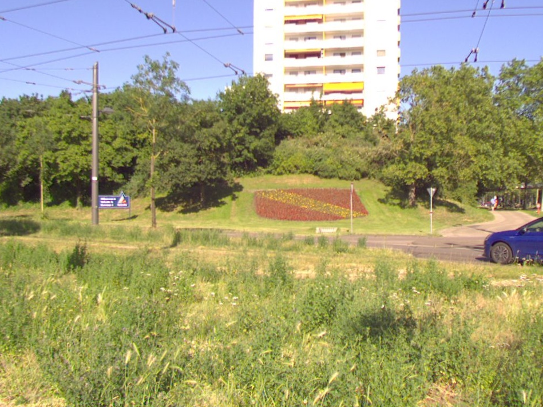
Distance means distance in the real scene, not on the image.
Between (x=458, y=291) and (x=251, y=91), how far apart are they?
4556cm

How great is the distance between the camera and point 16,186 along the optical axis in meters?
72.7

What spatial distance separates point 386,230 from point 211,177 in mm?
14451

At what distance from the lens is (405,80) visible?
46.4 metres

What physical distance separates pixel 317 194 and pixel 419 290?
135 ft

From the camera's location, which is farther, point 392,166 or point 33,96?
point 33,96

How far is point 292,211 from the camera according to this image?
45.4 metres

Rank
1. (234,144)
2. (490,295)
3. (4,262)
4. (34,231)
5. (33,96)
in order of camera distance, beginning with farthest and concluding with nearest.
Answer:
1. (33,96)
2. (234,144)
3. (34,231)
4. (4,262)
5. (490,295)

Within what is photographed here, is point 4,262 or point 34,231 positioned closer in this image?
point 4,262

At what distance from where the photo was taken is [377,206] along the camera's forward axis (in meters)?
47.7

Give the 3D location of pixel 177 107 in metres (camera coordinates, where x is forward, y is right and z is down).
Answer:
(25.04, -4.11, -4.12)

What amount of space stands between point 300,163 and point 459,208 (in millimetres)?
15710

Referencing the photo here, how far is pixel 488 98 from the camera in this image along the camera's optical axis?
248 feet

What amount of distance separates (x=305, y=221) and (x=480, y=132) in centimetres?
3671

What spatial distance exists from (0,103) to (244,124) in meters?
29.5

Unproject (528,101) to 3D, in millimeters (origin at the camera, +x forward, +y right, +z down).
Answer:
(70679, 32395, -12505)

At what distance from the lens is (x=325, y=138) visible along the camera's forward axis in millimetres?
57069

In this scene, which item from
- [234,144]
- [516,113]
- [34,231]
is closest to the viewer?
[34,231]

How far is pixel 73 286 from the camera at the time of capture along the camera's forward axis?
983 cm

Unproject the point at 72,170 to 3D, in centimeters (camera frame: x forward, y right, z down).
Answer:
(5127, -1771, -290)

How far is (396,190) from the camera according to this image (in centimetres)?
5185

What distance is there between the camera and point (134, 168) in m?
56.5

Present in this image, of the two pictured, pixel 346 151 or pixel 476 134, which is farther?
pixel 476 134
